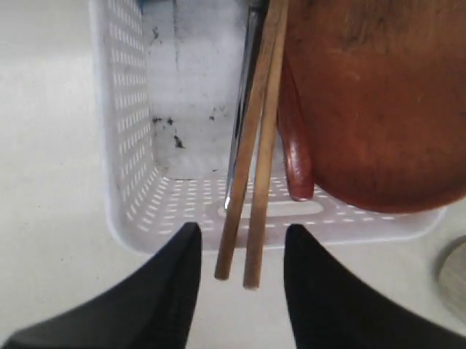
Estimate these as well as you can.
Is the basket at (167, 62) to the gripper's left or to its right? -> left
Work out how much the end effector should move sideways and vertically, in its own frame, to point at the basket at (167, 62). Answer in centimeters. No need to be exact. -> left by 4, then up by 5
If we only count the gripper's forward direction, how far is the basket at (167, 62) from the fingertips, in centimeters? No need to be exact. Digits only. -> 13
